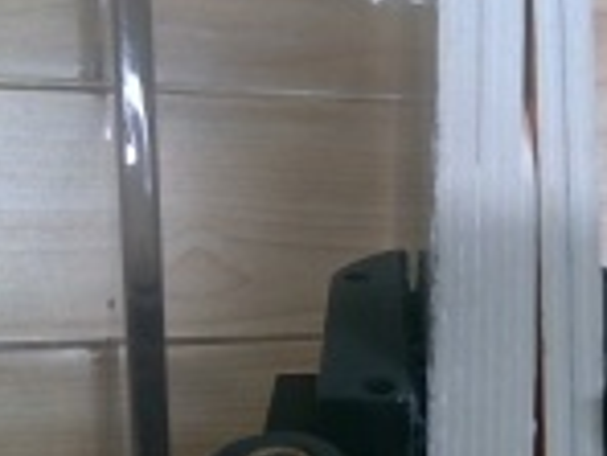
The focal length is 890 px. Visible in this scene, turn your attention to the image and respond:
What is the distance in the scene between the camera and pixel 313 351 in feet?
0.679

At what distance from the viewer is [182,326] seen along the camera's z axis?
202 millimetres

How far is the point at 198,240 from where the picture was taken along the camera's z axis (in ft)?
0.676

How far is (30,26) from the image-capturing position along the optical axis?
206mm

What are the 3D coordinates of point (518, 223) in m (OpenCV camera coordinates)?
(0.020, 0.000, 0.082)

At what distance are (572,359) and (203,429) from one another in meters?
0.133

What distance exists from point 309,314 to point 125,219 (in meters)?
0.047

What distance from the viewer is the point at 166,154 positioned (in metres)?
0.207

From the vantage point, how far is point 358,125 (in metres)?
0.218

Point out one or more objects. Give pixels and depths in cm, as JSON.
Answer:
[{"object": "rack", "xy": [129, 174], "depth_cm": 20.5}]

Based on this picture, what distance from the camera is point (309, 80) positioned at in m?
0.217

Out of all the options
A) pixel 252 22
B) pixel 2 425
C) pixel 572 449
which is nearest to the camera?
pixel 572 449

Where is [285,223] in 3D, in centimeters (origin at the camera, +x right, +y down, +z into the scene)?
(-0.4, -0.1, 21.1)

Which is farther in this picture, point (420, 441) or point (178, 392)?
point (178, 392)

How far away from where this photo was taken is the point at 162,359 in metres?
0.200

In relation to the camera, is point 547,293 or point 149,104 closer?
point 547,293

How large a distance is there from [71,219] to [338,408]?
134mm

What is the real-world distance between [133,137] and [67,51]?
2.3 cm
